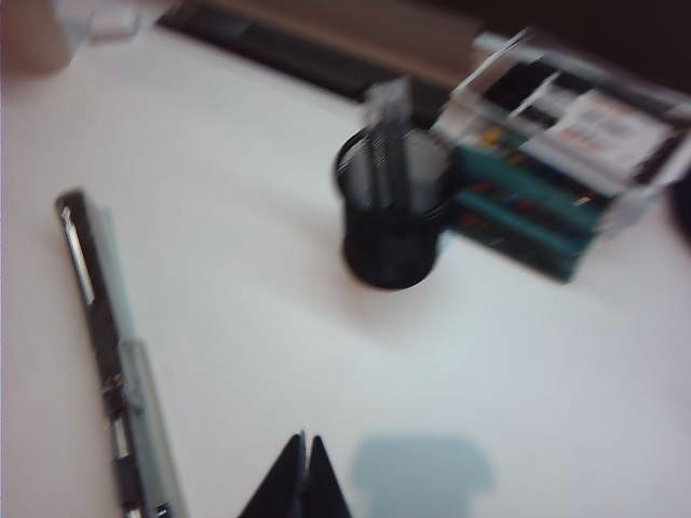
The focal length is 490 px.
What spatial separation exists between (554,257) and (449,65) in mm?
239

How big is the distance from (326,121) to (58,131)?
0.28m

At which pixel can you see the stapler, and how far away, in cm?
[108, 356], 35.4 cm

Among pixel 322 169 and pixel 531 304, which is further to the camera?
pixel 322 169

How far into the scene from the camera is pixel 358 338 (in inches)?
15.05

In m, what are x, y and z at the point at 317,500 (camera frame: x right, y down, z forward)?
(-0.005, 0.039, 0.079)

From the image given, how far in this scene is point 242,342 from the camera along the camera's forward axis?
1.262 feet

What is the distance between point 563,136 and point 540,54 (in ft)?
0.27

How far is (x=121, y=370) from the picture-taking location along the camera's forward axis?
1.140 ft

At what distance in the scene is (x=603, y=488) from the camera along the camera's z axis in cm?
32.1

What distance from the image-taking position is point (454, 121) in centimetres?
49.5

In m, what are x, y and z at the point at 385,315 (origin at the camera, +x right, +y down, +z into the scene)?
(0.027, 0.046, 0.391)

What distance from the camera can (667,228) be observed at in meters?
0.42

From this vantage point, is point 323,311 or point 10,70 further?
point 10,70

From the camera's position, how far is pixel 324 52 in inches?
22.05

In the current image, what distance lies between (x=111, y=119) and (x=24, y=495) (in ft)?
1.19

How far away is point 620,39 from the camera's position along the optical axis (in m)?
0.46

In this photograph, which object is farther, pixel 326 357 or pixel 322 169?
pixel 322 169
